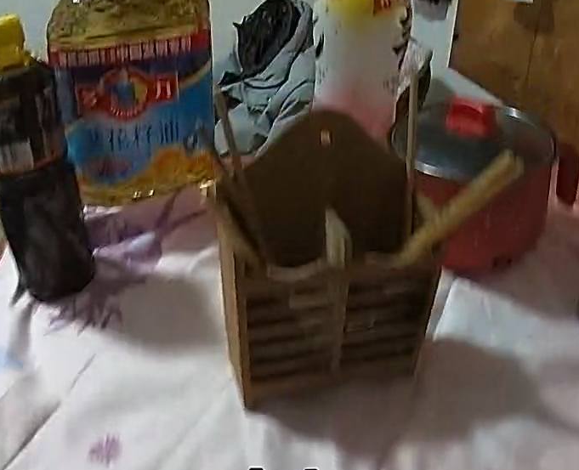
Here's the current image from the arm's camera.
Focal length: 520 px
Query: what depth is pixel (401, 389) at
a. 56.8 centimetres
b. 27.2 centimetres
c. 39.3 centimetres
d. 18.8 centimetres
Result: c
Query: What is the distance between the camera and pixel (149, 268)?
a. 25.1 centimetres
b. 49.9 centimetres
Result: b
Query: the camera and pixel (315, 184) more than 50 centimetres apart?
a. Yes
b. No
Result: b
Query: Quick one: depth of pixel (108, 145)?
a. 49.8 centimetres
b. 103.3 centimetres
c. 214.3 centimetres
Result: a
